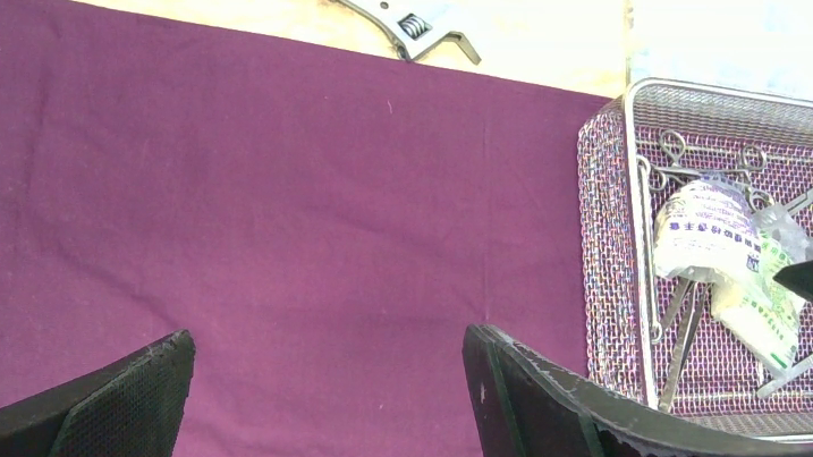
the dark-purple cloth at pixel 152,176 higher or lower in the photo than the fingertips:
higher
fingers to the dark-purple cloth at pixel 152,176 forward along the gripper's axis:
16.8 cm
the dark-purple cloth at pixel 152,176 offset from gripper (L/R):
left 12.9 cm
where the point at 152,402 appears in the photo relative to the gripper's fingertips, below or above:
below
